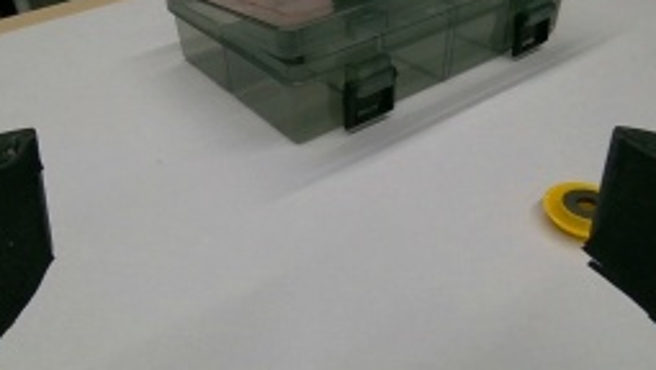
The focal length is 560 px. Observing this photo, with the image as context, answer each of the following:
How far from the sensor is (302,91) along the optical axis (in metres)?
0.24

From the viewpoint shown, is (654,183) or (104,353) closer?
(654,183)

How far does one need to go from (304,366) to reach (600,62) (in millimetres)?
245

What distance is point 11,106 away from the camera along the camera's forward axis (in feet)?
0.98

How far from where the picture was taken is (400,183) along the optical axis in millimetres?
237

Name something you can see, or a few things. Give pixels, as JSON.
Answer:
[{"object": "ring", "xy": [569, 209]}]

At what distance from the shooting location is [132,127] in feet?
0.91

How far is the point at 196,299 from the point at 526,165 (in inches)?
5.79

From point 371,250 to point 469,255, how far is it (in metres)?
0.03

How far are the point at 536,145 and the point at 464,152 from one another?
0.03 m

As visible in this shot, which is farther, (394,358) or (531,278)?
(531,278)

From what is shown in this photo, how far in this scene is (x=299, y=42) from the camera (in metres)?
0.23

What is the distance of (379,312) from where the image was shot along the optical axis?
18.5cm

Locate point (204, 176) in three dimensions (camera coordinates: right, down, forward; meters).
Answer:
(-0.055, -0.004, 0.243)

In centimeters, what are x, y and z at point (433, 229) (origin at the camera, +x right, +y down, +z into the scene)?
(3.9, 1.6, 21.5)

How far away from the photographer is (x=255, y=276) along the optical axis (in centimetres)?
19.7

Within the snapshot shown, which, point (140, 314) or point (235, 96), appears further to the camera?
point (235, 96)

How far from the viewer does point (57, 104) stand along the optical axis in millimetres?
299
